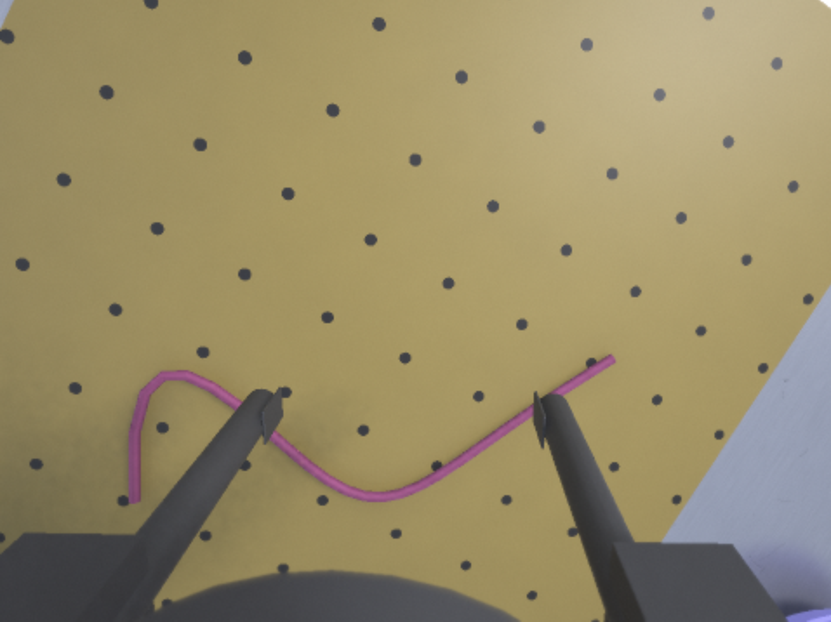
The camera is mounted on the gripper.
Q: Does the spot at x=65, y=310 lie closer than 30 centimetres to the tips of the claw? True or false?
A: True.
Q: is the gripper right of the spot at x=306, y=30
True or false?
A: True.
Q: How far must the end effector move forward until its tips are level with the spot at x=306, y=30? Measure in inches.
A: 4 inches.
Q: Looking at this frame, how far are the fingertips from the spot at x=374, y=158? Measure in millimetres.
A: 123 millimetres.
